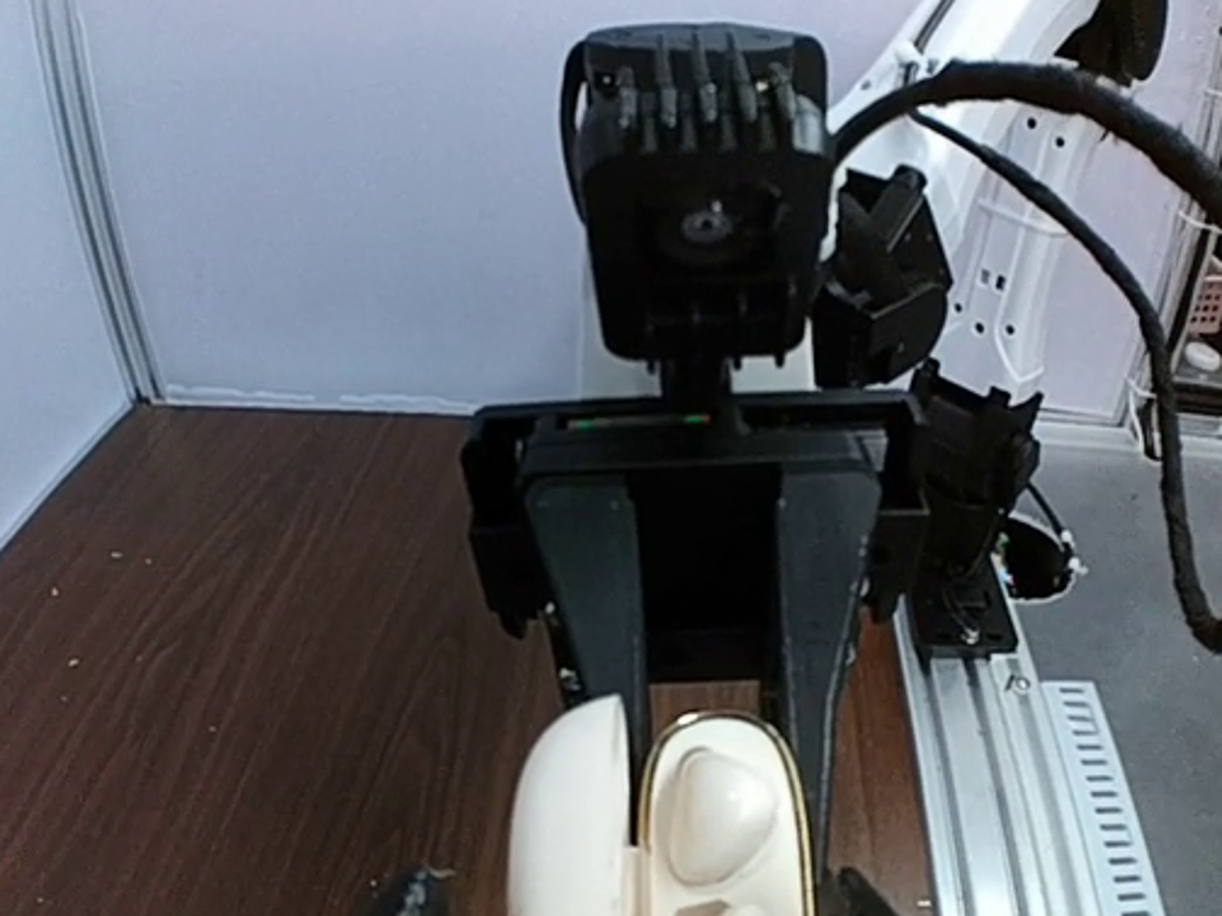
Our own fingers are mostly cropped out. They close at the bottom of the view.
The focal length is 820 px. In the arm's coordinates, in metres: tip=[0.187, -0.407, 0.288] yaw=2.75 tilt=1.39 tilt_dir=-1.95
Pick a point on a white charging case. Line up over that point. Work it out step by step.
White charging case: at (700, 909)
Where the gripper would land: (630, 910)
Gap right in the picture ≈ 0.010 m
Gap up in the picture ≈ 0.003 m
Picture right, in the arm's axes = (cos(yaw), sin(yaw)) = (cos(2.75), sin(2.75)) = (-0.924, 0.382)
Picture up, in the arm's axes = (-sin(yaw), cos(yaw)) = (-0.382, -0.924)
Move = gap right * picture right + gap up * picture up = 0.010 * (-0.924, 0.382) + 0.003 * (-0.382, -0.924) = (-0.010, 0.001) m
Target = tip + move = (0.187, -0.407) + (-0.010, 0.001) = (0.177, -0.406) m
Distance to move = sqrt((-0.010)^2 + 0.001^2) = 0.010 m
Lined up before moving (within 0.02 m)? 0.010 < 0.02, so yes
